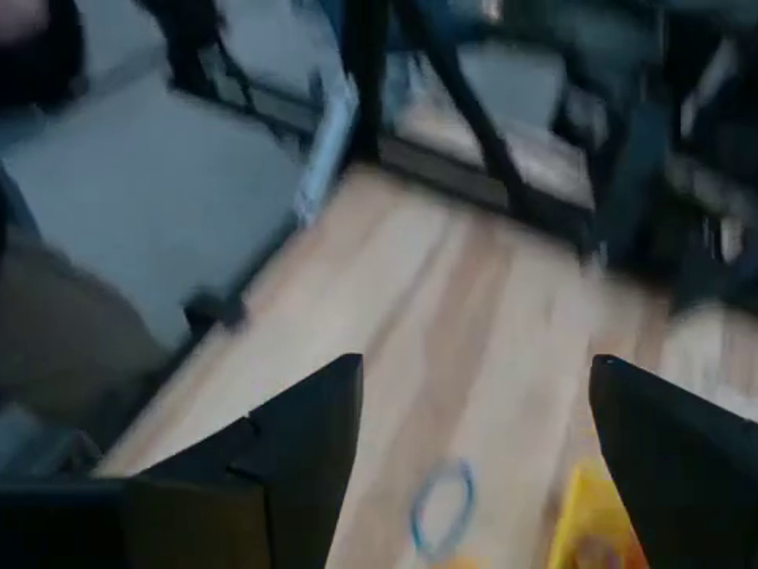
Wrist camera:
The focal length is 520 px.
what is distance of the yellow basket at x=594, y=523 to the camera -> 39.6 cm
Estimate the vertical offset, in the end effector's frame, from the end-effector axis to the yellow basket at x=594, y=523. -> down by 25.5 cm
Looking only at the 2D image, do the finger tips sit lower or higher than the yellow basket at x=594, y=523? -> higher
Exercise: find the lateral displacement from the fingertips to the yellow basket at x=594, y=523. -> right by 11.8 cm
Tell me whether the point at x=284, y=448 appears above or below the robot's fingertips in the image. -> below
